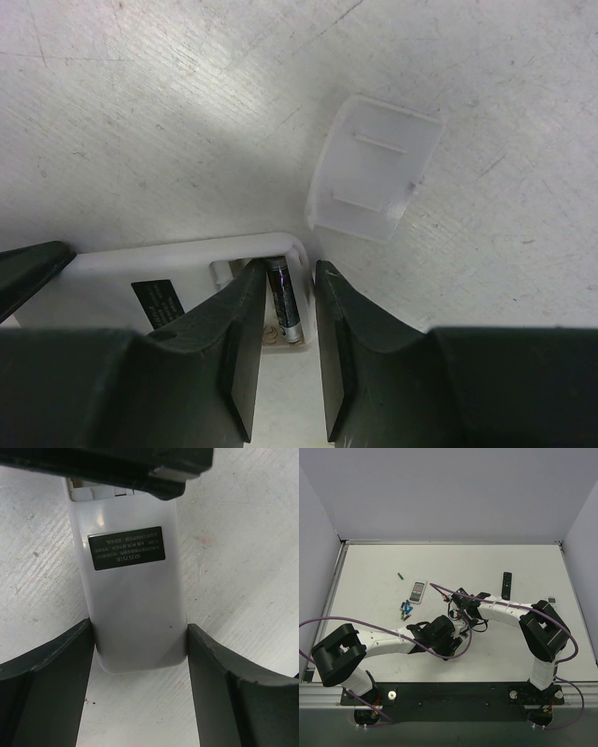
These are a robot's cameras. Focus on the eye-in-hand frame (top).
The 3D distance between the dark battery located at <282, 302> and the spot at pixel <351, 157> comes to 64 mm.
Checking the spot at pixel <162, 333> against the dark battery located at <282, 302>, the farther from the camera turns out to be the dark battery located at <282, 302>.
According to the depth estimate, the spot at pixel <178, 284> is 144 mm from the camera.
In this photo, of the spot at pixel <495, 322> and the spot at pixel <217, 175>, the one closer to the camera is the spot at pixel <217, 175>.
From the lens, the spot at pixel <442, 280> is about 150 mm away.
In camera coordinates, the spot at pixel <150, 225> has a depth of 149 mm.
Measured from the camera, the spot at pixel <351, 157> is 126 mm away.
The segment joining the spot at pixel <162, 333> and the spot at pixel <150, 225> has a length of 84 mm.
